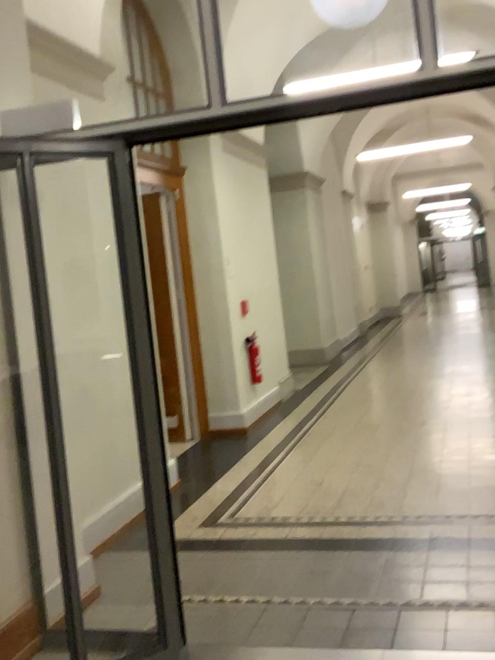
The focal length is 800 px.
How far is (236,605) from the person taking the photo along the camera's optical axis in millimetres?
3743

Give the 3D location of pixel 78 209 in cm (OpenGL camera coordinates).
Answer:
(-85, 60, -399)

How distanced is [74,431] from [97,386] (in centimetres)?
32

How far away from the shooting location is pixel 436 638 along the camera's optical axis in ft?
10.6

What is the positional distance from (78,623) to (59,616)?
15.9 inches

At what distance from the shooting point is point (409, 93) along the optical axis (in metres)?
3.00

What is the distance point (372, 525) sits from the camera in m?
4.62

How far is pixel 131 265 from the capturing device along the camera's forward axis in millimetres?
3202

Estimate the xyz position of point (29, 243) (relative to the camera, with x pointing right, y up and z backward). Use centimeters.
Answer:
(-82, 32, -299)

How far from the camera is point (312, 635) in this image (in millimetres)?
3368

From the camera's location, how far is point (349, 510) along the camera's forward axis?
487cm

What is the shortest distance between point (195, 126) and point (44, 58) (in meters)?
1.98

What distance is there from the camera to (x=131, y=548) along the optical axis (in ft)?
15.3

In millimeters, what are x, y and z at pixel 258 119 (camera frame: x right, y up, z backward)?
(46, 833, -3129)

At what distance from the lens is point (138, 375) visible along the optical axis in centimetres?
327
